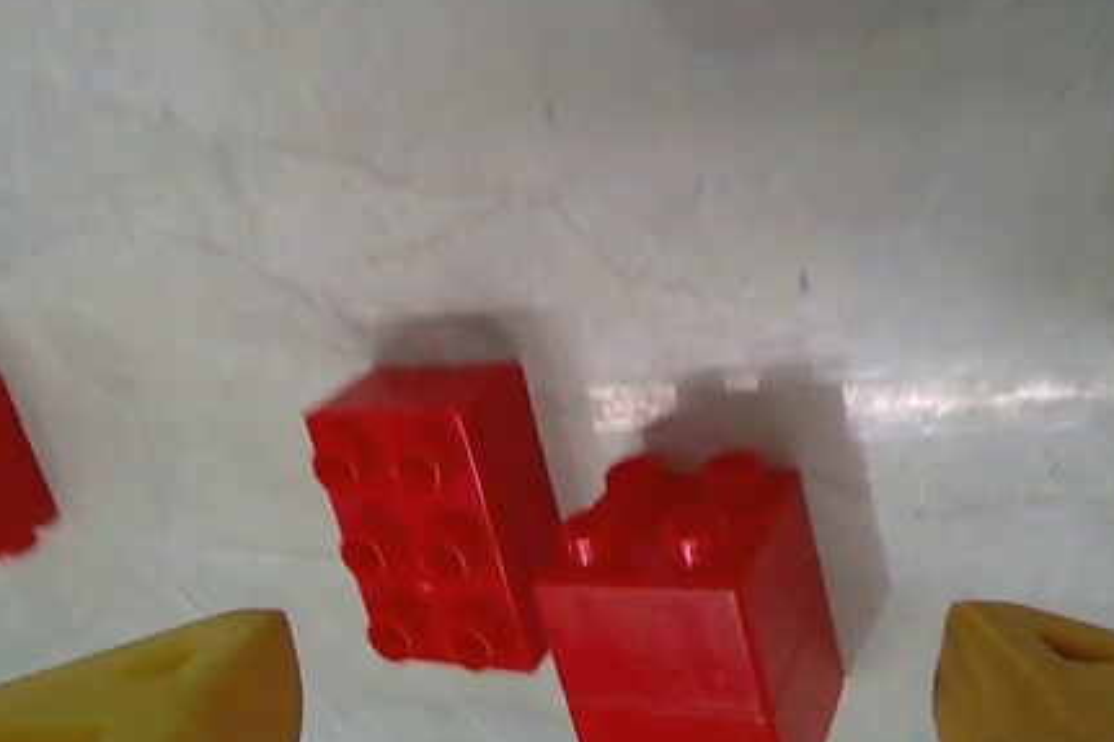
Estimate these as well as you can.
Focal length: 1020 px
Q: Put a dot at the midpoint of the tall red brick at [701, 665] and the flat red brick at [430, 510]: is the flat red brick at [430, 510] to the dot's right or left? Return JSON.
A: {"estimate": "left"}
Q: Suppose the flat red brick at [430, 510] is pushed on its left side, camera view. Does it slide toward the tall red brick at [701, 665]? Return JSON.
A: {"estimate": "yes"}
